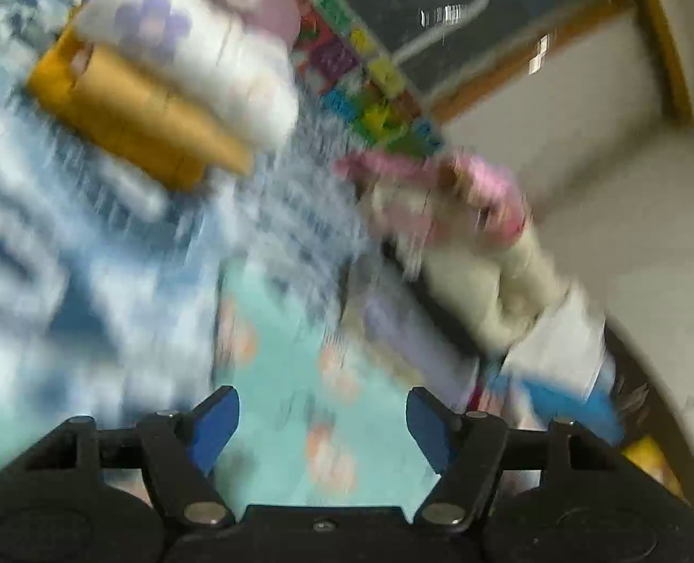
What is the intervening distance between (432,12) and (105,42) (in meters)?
1.67

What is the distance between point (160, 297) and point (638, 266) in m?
1.86

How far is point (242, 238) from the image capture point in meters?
0.44

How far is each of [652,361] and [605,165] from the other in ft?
4.10

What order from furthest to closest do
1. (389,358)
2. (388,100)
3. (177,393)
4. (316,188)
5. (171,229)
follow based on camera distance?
(388,100) → (316,188) → (389,358) → (171,229) → (177,393)

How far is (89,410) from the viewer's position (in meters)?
0.16

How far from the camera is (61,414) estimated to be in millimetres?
146

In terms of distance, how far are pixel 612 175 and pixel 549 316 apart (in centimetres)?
135.4

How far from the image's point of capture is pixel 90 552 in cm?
4.0

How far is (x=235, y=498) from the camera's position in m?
0.20

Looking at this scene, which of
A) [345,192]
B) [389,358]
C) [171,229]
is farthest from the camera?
[345,192]

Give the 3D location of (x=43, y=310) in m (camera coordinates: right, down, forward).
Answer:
(-0.161, 0.013, 0.169)

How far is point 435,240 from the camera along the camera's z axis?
3.237ft

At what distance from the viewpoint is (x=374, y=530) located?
0.06m

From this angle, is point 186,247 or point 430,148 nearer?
point 186,247

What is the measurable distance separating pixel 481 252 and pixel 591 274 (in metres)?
1.06

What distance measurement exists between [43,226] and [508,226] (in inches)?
34.92

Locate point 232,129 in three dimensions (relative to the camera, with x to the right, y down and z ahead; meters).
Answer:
(-0.091, -0.124, 0.300)

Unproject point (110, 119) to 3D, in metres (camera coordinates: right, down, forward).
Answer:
(-0.177, -0.127, 0.249)

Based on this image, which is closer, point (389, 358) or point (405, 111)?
point (389, 358)

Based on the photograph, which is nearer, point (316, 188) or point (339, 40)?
point (316, 188)

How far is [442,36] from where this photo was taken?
1493 millimetres

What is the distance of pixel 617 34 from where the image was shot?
1470mm
